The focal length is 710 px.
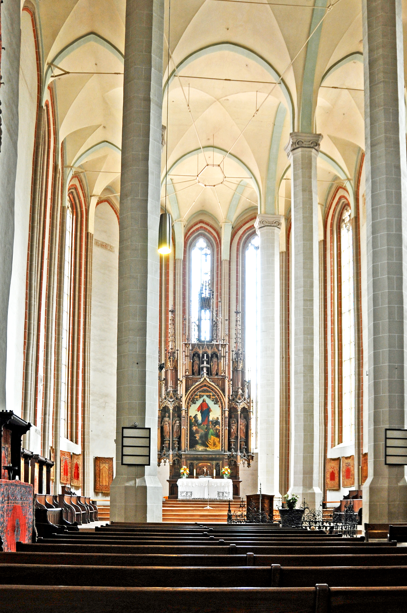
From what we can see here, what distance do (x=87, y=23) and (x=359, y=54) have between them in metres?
7.37

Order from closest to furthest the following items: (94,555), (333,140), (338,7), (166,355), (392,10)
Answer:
(94,555) → (392,10) → (338,7) → (333,140) → (166,355)

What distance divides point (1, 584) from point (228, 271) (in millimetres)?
29323

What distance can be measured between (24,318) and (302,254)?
23.8 feet

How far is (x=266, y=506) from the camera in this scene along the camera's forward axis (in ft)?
51.4

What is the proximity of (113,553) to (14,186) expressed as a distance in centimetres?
969

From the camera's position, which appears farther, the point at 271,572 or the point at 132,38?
the point at 132,38

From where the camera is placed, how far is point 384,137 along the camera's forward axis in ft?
42.8

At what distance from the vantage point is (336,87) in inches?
828

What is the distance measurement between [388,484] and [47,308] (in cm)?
1230

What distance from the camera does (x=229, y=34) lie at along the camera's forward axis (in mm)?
19569

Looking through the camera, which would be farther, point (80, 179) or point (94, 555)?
point (80, 179)

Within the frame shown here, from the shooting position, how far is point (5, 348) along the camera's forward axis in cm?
1188

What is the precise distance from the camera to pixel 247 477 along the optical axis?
28645 mm

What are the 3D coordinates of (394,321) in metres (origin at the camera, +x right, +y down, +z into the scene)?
(3.32, 0.26, 12.37)

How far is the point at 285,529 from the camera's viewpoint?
763 cm

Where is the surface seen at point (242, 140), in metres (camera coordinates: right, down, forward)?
(1.36, -5.85, 25.17)

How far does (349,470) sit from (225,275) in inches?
438

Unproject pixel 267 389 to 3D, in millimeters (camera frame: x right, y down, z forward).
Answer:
(2055, 2653, 22795)

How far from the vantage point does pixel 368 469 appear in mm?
13810

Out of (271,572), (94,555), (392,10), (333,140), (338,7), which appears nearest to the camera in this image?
(271,572)

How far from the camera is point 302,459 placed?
57.7 ft

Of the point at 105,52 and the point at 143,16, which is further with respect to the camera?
the point at 105,52
